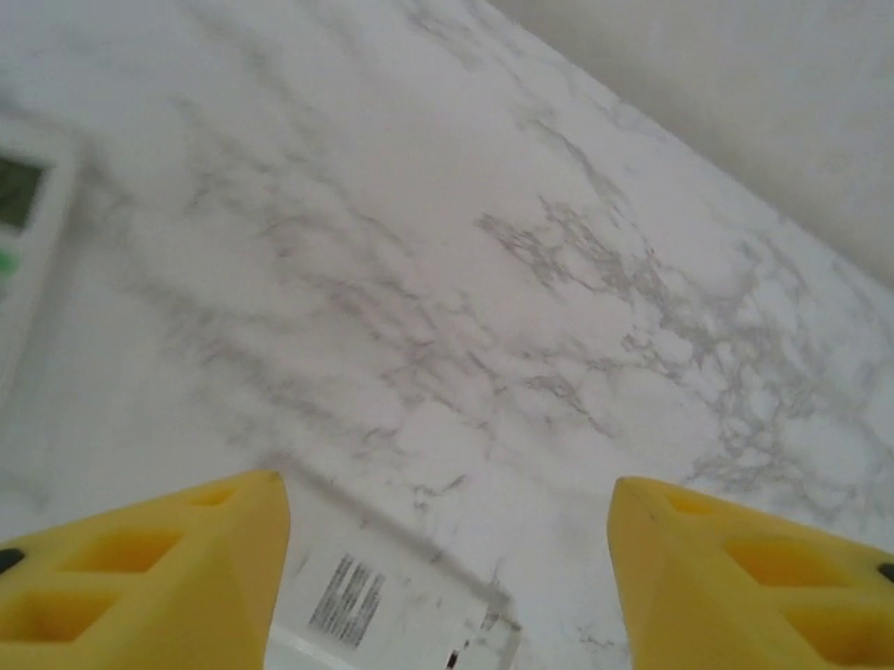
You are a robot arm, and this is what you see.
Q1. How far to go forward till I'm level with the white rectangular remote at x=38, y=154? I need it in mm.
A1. 127

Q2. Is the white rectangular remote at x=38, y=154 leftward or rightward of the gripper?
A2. left

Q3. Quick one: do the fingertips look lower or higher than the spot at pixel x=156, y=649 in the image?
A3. higher

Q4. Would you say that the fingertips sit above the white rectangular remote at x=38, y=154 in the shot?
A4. no

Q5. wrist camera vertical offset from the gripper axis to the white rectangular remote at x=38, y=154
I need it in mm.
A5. 33 up

